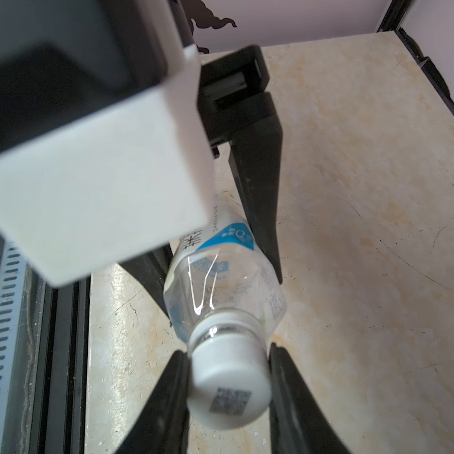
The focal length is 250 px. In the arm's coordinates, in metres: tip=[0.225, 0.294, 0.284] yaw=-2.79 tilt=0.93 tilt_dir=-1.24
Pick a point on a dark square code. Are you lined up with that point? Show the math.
Dark square code: pixel (228, 400)
Going straight down, the gripper lands at: (228, 363)
Gap right in the picture ≈ 0.001 m
Gap up in the picture ≈ -0.010 m
Picture right, in the arm's axes = (cos(yaw), sin(yaw)) = (cos(-2.79), sin(-2.79)) = (-0.939, -0.344)
Picture up, in the arm's axes = (-sin(yaw), cos(yaw)) = (0.344, -0.939)
Move = gap right × picture right + gap up × picture up = 0.001 × (-0.939, -0.344) + (-0.010) × (0.344, -0.939) = (-0.004, 0.009) m
Goal = tip + move = (0.225, 0.294) + (-0.004, 0.009) = (0.221, 0.303) m
Length of the move = √((-0.004)² + 0.009²) = 0.010 m
Lined up (within 0.02 m)? 0.010 < 0.02, so yes
